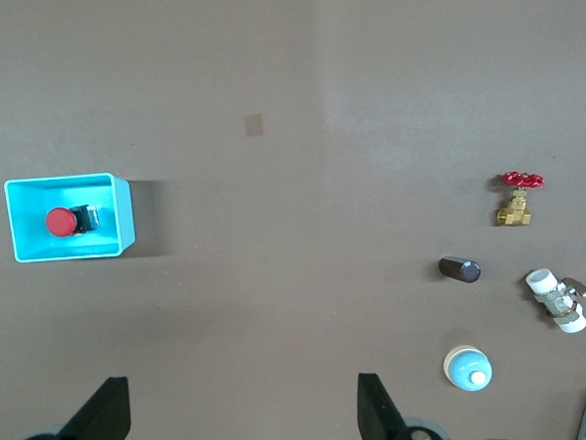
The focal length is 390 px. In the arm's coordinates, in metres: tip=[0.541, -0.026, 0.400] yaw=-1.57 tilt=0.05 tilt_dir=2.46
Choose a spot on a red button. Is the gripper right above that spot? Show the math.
Red button: pixel (60, 219)
Spot straight below the gripper: (272, 244)
Gap right in the image ≈ -0.266 m
Gap up in the image ≈ 0.049 m
Image right, in the arm's axes = (cos(yaw), sin(yaw)) = (cos(-1.57), sin(-1.57)) = (0.001, -1.000)
Image up, in the arm's axes = (-sin(yaw), cos(yaw)) = (1.000, 0.001)
Move = gap right × image right + gap up × image up = -0.266 × (0.001, -1.000) + 0.049 × (1.000, 0.001) = (0.049, 0.266) m
Target = tip + move = (0.541, -0.026) + (0.049, 0.266) = (0.590, 0.240) m
Length of the move = √(0.049² + 0.266²) = 0.270 m
Lined up (within 0.02 m)? 0.270 ≥ 0.02, so no
